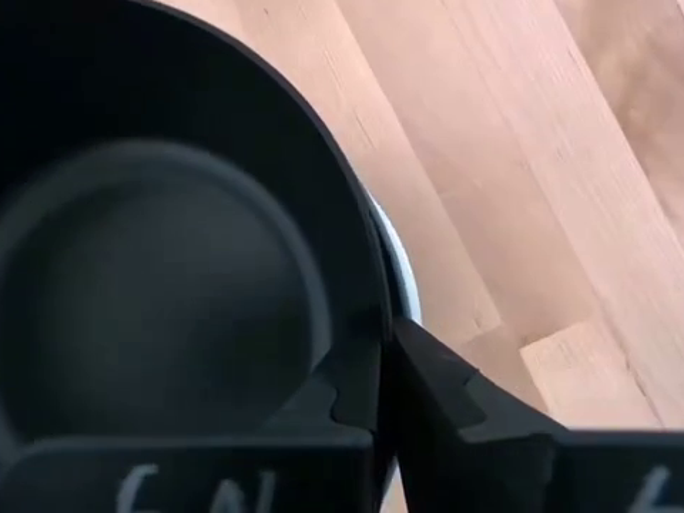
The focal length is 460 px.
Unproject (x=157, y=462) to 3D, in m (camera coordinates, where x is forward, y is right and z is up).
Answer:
(0.034, -0.014, -0.015)

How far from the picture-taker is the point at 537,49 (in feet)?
0.745

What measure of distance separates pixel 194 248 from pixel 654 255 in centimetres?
21.7

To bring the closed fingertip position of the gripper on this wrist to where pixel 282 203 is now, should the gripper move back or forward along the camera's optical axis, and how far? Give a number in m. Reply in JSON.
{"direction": "forward", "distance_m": 0.036}

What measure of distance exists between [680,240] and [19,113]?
0.279 m

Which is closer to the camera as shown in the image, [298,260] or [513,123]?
[298,260]

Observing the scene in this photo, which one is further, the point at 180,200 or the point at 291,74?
the point at 291,74

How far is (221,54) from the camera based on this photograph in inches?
4.45

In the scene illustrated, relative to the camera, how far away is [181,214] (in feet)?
0.499

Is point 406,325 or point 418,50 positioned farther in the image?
point 418,50

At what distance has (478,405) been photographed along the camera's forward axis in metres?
0.064

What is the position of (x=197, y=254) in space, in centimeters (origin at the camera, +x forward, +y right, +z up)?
(15.2, -4.8, 0.1)

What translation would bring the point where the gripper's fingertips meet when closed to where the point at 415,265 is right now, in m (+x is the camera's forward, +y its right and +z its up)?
(0.134, 0.027, 0.014)

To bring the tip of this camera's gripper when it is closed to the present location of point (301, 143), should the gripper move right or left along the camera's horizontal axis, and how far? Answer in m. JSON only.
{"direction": "left", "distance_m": 0.022}

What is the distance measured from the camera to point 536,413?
6.2cm

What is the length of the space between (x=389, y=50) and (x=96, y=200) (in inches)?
6.36

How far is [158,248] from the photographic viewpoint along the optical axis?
153mm

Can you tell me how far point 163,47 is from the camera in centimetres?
11.9

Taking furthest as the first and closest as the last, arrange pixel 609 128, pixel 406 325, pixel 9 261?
pixel 609 128, pixel 9 261, pixel 406 325

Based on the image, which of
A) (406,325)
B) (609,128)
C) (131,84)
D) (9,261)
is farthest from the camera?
(609,128)

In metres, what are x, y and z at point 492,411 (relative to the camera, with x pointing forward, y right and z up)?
(0.062, 0.021, -0.021)

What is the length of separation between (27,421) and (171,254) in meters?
0.071

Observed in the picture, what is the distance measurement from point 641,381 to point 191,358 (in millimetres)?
219

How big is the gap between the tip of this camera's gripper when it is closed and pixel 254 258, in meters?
0.061

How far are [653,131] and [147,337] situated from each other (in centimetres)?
24.5

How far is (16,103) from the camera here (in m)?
0.133

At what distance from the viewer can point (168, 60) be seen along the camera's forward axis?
0.122 m
